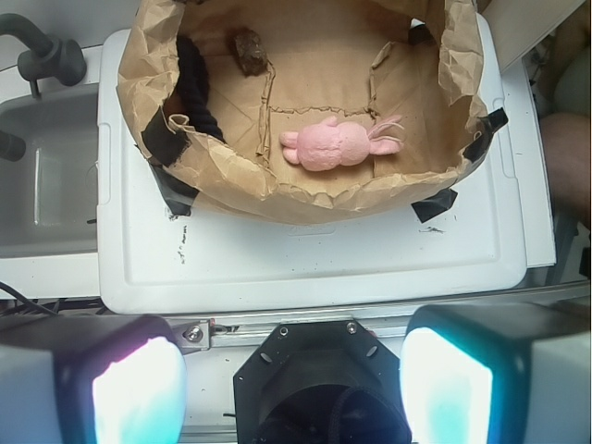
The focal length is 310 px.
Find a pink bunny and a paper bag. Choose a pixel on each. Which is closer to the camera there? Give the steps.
Pink bunny: pixel (326, 145), depth ≈ 26.3 cm
Paper bag: pixel (348, 59), depth ≈ 30.8 cm
Comparison: 26.3 < 30.8
Answer: pink bunny
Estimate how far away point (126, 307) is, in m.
0.290
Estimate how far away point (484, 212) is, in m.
0.290
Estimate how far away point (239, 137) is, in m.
0.301
